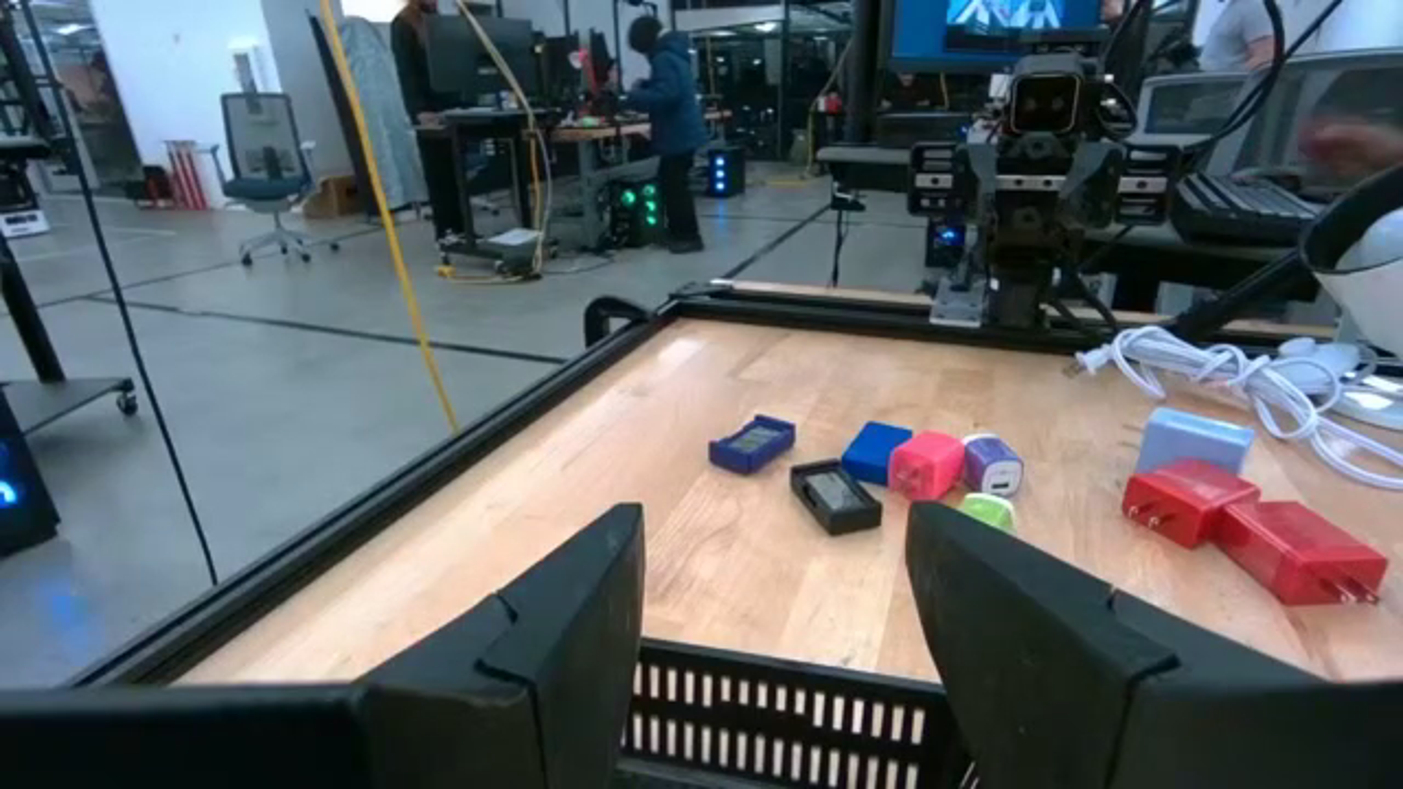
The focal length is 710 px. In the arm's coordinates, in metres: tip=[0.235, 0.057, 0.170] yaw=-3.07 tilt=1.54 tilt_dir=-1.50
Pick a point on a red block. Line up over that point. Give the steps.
Red block: pixel (928, 459)
Where the gripper would land: below the picture
Gap right in the picture ≈ 0.126 m
Gap up in the picture ≈ 0.304 m
Picture right, in the arm's axes = (cos(yaw), sin(yaw)) = (cos(-3.07), sin(-3.07)) = (-0.997, -0.072)
Picture up, in the arm's axes = (-sin(yaw), cos(yaw)) = (0.072, -0.997)
Move = gap right · picture right + gap up · picture up = 0.126 · (-0.997, -0.072) + 0.304 · (0.072, -0.997) = (-0.104, -0.312) m
New position = tip + move = (0.235, 0.057) + (-0.104, -0.312) = (0.131, -0.255) m
Distance to move = √((-0.104)² + (-0.312)²) = 0.329 m
Already lined up (within 0.02 m)? 0.329 ≥ 0.02, so no
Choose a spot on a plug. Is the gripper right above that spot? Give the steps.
Plug: pixel (1176, 500)
Where the gripper would land: below the picture
Gap right in the picture ≈ 0.257 m
Gap up in the picture ≈ 0.260 m
Picture right, in the arm's axes = (cos(yaw), sin(yaw)) = (cos(-3.07), sin(-3.07)) = (-0.997, -0.072)
Picture up, in the arm's axes = (-sin(yaw), cos(yaw)) = (0.072, -0.997)
Move = gap right · picture right + gap up · picture up = 0.257 · (-0.997, -0.072) + 0.260 · (0.072, -0.997) = (-0.238, -0.278) m
New position = tip + move = (0.235, 0.057) + (-0.238, -0.278) = (-0.003, -0.221) m
Distance to move = √((-0.238)² + (-0.278)²) = 0.366 m
Lined up (within 0.02 m)? 0.366 ≥ 0.02, so no
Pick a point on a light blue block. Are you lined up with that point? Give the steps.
Light blue block: pixel (1187, 437)
Where the gripper would land: below the picture
Gap right in the picture ≈ 0.284 m
Gap up in the picture ≈ 0.300 m
Picture right, in the arm's axes = (cos(yaw), sin(yaw)) = (cos(-3.07), sin(-3.07)) = (-0.997, -0.072)
Picture up, in the arm's axes = (-sin(yaw), cos(yaw)) = (0.072, -0.997)
Move = gap right · picture right + gap up · picture up = 0.284 · (-0.997, -0.072) + 0.300 · (0.072, -0.997) = (-0.262, -0.320) m
New position = tip + move = (0.235, 0.057) + (-0.262, -0.320) = (-0.027, -0.263) m
Distance to move = √((-0.262)² + (-0.320)²) = 0.414 m
Lined up (within 0.02 m)? 0.414 ≥ 0.02, so no
